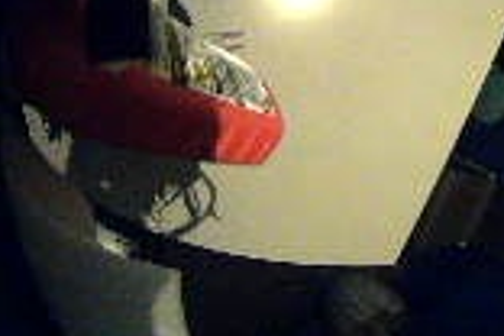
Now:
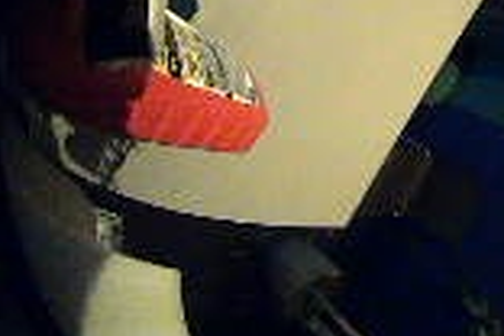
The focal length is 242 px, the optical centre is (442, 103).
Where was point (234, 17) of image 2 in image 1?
[232, 29]
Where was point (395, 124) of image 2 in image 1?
[443, 142]
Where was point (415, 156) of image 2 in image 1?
[476, 180]
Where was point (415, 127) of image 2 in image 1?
[472, 147]
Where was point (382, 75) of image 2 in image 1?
[419, 85]
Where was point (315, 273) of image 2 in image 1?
[375, 307]
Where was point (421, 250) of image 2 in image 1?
[490, 280]
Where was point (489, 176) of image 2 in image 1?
out of view
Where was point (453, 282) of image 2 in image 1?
out of view
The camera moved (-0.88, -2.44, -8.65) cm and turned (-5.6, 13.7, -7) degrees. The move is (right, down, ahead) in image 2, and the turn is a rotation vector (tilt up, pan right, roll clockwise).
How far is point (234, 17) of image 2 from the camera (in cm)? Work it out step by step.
In image 1: (232, 29)
Lens distortion: too large to triangulate
Estimated depth ≈ 22.2 cm
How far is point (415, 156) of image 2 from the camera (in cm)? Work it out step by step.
In image 1: (476, 180)
Lens distortion: small
With the camera's turn undone = (476, 180) rotated by (5.6, -13.7, 7) degrees = (410, 155)
Disparity in x = 410 - 415 = -5 px, too small to triangulate
Estimated depth ≈ 130.5 cm
